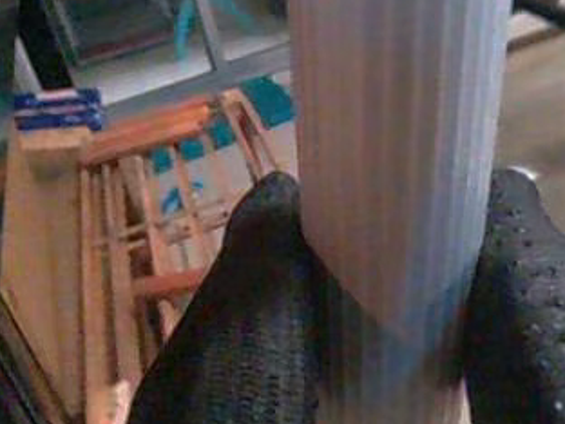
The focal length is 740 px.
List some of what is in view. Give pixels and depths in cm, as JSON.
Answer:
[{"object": "small blue box", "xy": [57, 107], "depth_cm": 114.6}]

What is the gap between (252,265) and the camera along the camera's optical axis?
77 mm

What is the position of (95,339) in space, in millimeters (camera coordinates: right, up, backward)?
(-173, -117, -701)

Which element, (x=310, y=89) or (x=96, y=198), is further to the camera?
(x=96, y=198)

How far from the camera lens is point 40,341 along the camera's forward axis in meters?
0.62

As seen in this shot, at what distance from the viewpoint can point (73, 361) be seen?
694mm

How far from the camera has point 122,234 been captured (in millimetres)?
838

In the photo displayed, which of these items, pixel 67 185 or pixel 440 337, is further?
pixel 67 185

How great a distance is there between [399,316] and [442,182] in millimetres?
17

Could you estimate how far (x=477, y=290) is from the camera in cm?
7.9

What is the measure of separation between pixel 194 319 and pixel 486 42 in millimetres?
37

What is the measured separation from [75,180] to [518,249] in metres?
0.99

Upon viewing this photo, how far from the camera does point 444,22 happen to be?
60 millimetres

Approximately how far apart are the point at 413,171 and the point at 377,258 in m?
0.01

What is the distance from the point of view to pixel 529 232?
81mm

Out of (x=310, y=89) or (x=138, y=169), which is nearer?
(x=310, y=89)

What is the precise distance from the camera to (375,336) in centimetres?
8.1

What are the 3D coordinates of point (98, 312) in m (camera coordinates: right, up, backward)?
(-0.179, -0.097, -0.737)
